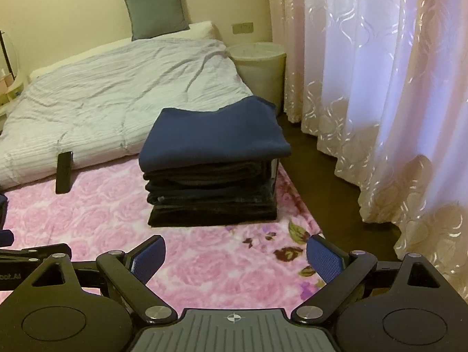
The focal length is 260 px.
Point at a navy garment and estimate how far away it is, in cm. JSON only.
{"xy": [243, 131], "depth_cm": 59.9}
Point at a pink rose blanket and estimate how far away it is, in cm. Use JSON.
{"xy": [246, 265], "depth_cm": 58.1}
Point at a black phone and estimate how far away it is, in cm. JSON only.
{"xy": [64, 160], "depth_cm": 84.3}
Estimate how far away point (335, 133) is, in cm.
143.8
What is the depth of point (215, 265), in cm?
59.4
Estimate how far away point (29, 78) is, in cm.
146.9
